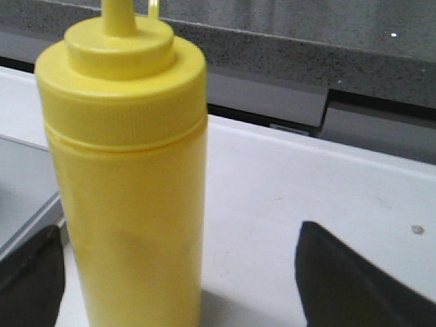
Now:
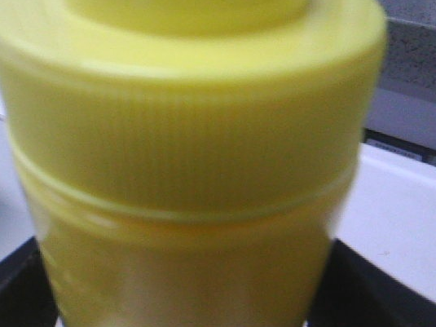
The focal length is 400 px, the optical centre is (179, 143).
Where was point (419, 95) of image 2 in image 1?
[299, 88]
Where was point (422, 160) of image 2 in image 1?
[309, 135]
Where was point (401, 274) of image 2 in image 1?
[289, 210]
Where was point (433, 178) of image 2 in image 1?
[315, 147]
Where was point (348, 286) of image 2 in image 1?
on the gripper
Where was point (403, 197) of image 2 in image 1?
[294, 161]
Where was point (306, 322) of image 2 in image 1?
on the gripper
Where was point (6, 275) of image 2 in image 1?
on the gripper
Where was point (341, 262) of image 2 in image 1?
on the gripper
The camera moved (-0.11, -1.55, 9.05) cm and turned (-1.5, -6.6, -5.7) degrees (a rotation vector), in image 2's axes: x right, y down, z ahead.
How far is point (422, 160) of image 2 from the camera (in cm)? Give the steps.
Same point in image 1: (309, 135)
Lens distortion: small
With the camera's turn undone = (309, 135) rotated by (1.5, 6.6, 5.7) degrees = (363, 140)
Parallax in x = 363 - 422 = -59 px
Pixels from centre = 363 - 179 = 184 px
Depth = (focal length * move right - pixels from centre * move ahead) / parallax = (400 * (-0.11) - 184 * 9.05) / (-59) = (-44 - 1665.2) / (-59) = -1709.2 / (-59) = 29.0 cm
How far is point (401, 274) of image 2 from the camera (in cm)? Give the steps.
Same point in image 1: (289, 210)
Lens distortion: small
With the camera's turn undone = (289, 210) rotated by (1.5, 6.6, 5.7) degrees = (333, 215)
Parallax in x = 333 - 401 = -68 px
Pixels from centre = 333 - 179 = 154 px
Depth = (focal length * move right - pixels from centre * move ahead) / parallax = (400 * (-0.11) - 154 * 9.05) / (-68) = (-44 - 1393.7) / (-68) = -1437.7 / (-68) = 21.1 cm
